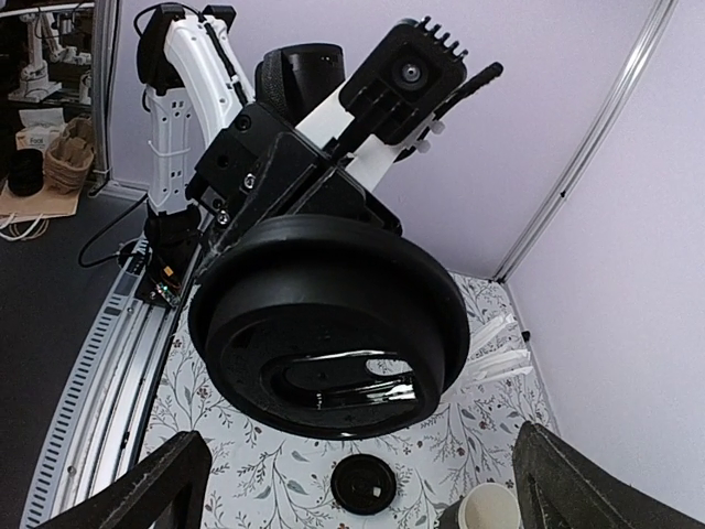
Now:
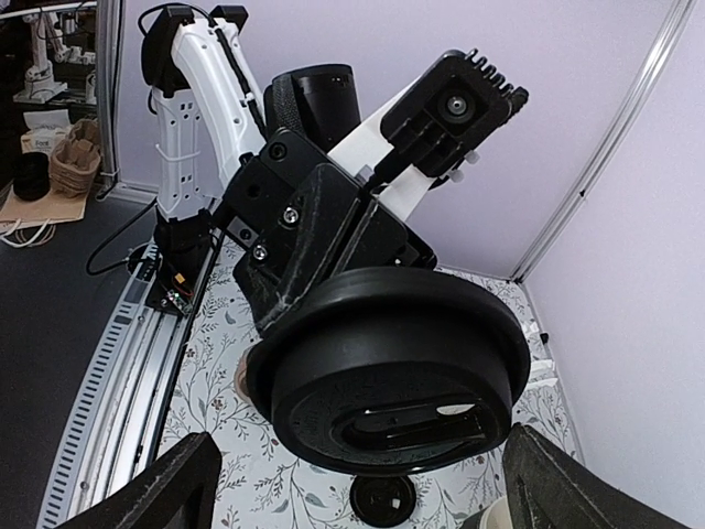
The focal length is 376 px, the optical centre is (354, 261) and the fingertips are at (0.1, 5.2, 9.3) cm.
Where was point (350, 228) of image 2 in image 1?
[300, 191]
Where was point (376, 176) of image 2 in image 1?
[341, 148]
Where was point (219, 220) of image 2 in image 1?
[194, 191]
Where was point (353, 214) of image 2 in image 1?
[305, 178]
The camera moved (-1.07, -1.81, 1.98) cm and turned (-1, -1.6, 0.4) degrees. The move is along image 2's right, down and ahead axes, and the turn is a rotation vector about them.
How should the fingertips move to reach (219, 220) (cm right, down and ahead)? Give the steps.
Same point in image 1: (194, 191)
Lens distortion: too large to triangulate
Depth ≈ 17.6 cm
Right of the camera ≈ -6.6 cm
Down from the camera ≈ -2.0 cm
Offset = (right, down, depth) − fingertips = (-6.6, -2.0, 17.6) − (0.1, 5.2, 9.3) = (-6.7, -7.2, 8.3) cm
Between the fingers? no
